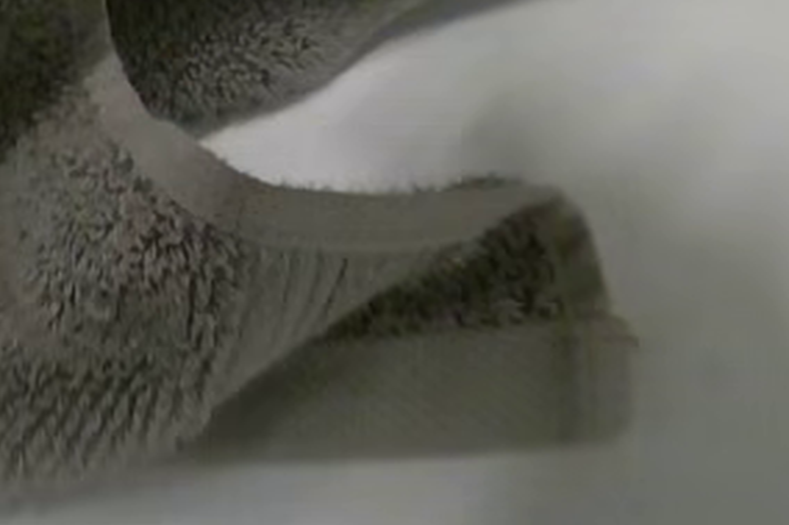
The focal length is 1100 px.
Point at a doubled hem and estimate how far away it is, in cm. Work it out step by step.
Location: (479, 390)
Edges: (225, 412), (629, 378)
Span in pixels = sqrt((629 - 225)^2 + (412 - 378)^2) = 405 px
Real span: about 7.1 cm
Depth = focal length * real span / span in pixels = 1100 * 7.1 / 405 = 19.3 cm
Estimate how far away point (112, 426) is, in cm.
17.8
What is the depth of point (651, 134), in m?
0.25
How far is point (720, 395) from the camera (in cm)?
19.0
